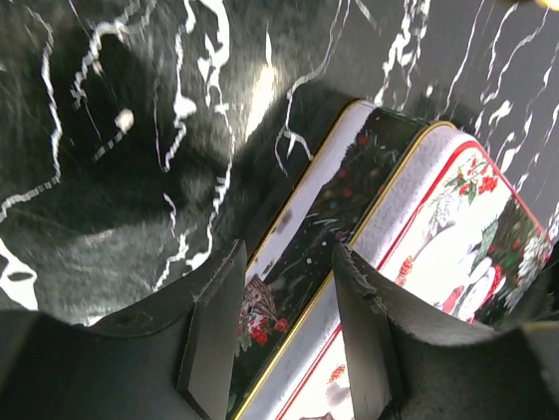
What's the depth of the spot at 351,213 in this frame in meters? Digits only. 0.151
Looking at this photo, what's the depth of the spot at 212,245 in meters? Digits only. 0.176
Tell me the distance between the spot at 212,245 and the spot at 351,213. (in meters) Digits only. 0.064
Is the spot at 536,257 nearer the camera than the spot at 545,212 is? Return a boolean. True
The spot at 502,123 — depth in meters? Digits only. 0.257
How far is the spot at 332,384 from where the picture was taken in meters? Digits only. 0.160
I want to know how far the spot at 397,295 is from the camera. (in meters) Digits only. 0.094
Give an estimate of the distance between the spot at 536,257 and the spot at 332,384. (in meters) Digits only. 0.158
